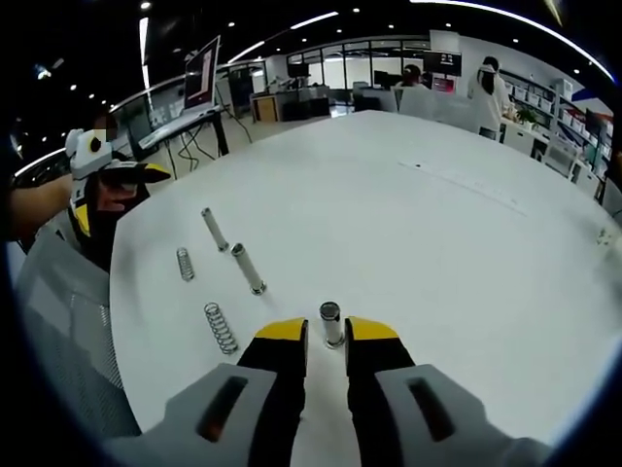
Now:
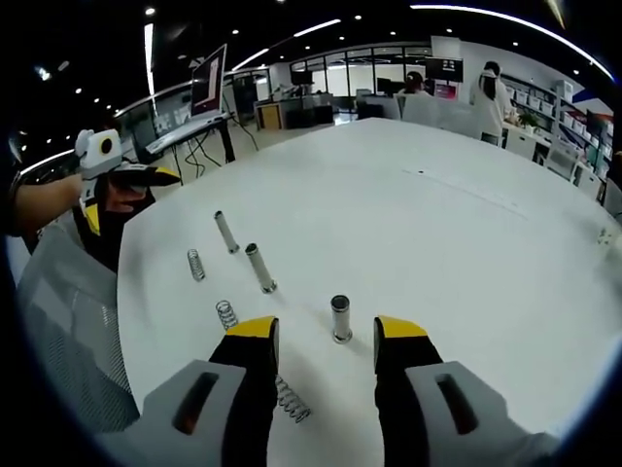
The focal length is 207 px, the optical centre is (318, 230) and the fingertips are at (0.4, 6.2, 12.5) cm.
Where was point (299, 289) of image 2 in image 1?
[290, 289]
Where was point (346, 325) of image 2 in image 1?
[337, 331]
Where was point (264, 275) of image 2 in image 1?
[253, 276]
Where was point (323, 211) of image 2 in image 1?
[315, 206]
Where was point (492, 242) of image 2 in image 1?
[491, 241]
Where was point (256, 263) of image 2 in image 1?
[243, 263]
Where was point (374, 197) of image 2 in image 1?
[369, 192]
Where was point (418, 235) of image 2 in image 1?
[414, 233]
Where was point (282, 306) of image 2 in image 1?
[271, 309]
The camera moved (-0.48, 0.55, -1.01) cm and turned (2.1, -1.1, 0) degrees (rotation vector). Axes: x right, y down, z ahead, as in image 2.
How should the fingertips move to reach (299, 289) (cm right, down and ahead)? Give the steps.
Match in image 1: (290, 289)
Lens distortion: small
With the camera's turn undone = (290, 289) rotated by (-2.1, 1.1, 0) degrees = (294, 297)
Disparity in y = 297 − 289 = 8 px, too small to triangulate
Depth ≈ 19.7 cm
Right of the camera ≈ -1.8 cm
Down from the camera ≈ 5.8 cm
From the fingertips = (right, down, depth) − fingertips = (-1.8, 5.8, 19.7) − (0.4, 6.2, 12.5) = (-2.2, -0.4, 7.2) cm
Would the fingertips close on that exact spot? no
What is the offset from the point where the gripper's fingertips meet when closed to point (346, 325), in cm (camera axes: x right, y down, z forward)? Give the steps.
Match in image 1: (337, 331)
Lens distortion: small
With the camera's turn undone = (337, 331) rotated by (-2.1, 1.1, 0) degrees = (341, 341)
Disparity in y = 341 − 325 = 16 px
Pixels from centre = 341 − 230 = 111 px
Depth = (focal length × move down − pixels from centre × move ahead) / disparity = (207 × 0.55 − 111 × (-1.01)) / 16 = (113.85 − (-112.11)) / 16 = 225.96 / 16 = 14.1 cm
Right of the camera ≈ 2.1 cm
Down from the camera ≈ 7.0 cm
From the fingertips = (right, down, depth) − fingertips = (2.1, 7.0, 14.1) − (0.4, 6.2, 12.5) = (1.7, 0.8, 1.6) cm
Would the fingertips close on that exact spot? no
